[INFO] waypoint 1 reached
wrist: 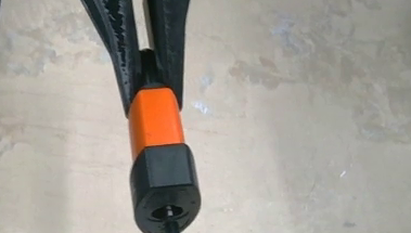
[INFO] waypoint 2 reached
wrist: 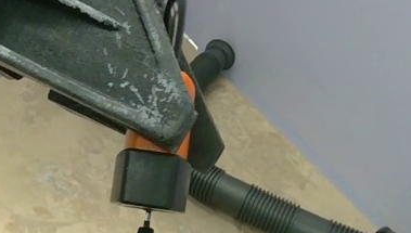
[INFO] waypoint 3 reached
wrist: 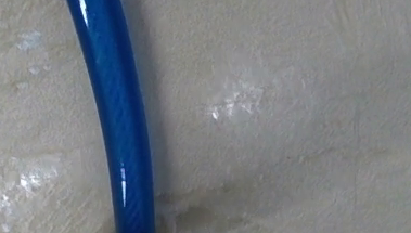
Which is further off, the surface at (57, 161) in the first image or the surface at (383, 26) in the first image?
The surface at (383, 26) in the first image
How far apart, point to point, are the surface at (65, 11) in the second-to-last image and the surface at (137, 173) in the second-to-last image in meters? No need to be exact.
Approximately 0.05m
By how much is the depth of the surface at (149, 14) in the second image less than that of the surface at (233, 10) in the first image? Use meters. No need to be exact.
0.48m
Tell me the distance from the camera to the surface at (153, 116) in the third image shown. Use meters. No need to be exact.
Approximately 0.13m
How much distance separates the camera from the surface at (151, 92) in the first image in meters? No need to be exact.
Approximately 0.17m
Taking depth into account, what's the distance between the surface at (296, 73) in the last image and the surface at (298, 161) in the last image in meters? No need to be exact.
Approximately 0.03m
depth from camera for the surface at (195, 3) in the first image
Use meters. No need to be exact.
Approximately 0.62m
